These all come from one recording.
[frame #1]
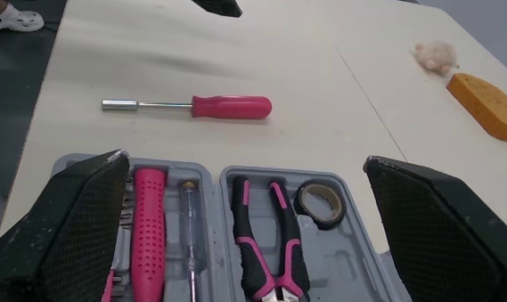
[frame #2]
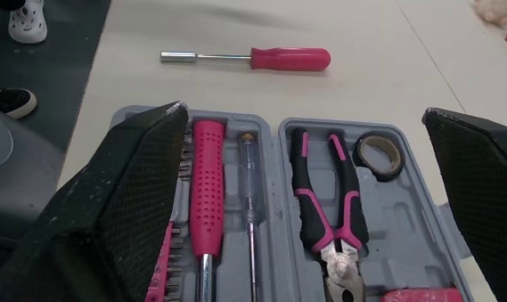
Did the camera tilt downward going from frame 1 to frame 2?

yes

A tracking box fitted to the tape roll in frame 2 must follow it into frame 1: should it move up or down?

down

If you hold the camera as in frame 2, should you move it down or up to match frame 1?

up

